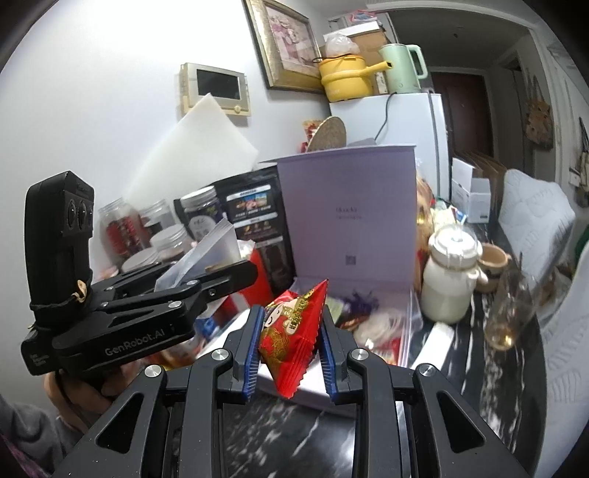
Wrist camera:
Does the gap between the lens and the lilac box @ (350,221) exceed 19 centimetres? Write 1 for yes and 0 for no.
=> 1
Does the gap between the lens and the dark marble table @ (294,441) exceed 10 centimetres? Write 1 for yes and 0 for no.
=> 1
Does the gap between the lens and point (244,102) exceed 100 centimetres? Write 1 for yes and 0 for no.
=> 0
Does the gap between the lens and point (271,265) exceed 19 centimetres? Write 1 for yes and 0 for no.
=> 1
Does the gap between the lens and the white fridge @ (405,121) exceed 33 centimetres? Write 1 for yes and 0 for no.
=> 1
Does the gap between the lens and the zip bag @ (210,250) exceed 8 centimetres? Write 1 for yes and 0 for no.
=> 1
The red snack packet @ (294,330) or the white ceramic jar @ (449,275): which one is nearer the camera?
=> the red snack packet
